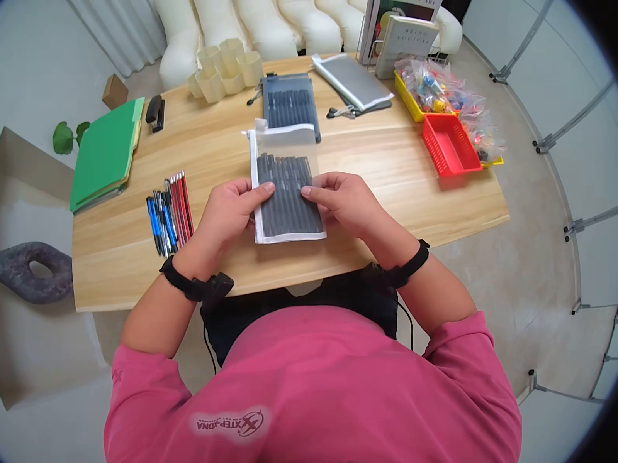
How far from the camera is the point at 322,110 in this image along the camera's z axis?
1.667ft

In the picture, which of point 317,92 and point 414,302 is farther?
point 317,92

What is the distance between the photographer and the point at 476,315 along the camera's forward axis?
11.46 inches

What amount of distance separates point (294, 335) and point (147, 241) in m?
0.36

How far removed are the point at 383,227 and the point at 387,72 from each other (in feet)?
1.50

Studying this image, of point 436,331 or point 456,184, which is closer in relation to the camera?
point 436,331

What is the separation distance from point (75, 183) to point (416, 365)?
0.89 m

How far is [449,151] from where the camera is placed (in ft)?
1.69

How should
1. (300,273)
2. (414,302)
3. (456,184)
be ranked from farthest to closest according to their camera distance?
1. (456,184)
2. (300,273)
3. (414,302)

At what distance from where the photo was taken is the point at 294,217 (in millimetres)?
389

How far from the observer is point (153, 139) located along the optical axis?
481 millimetres

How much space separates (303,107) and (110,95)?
1.71 m

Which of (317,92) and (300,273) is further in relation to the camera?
(317,92)

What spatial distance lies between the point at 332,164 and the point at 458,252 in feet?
3.82

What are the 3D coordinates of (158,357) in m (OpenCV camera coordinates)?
(-0.221, 0.192, 0.267)

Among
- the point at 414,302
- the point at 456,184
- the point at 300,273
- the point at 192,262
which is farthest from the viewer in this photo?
the point at 456,184

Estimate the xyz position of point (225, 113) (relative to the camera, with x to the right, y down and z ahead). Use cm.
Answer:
(-19.7, -28.9, 50.4)

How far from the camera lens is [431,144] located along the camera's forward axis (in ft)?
1.57

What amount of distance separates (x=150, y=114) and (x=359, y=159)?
1.720 ft

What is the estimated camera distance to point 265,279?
0.41 meters

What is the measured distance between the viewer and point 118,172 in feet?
1.39

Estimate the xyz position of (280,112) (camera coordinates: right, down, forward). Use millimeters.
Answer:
(-59, -266, 480)

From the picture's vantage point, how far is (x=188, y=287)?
311mm
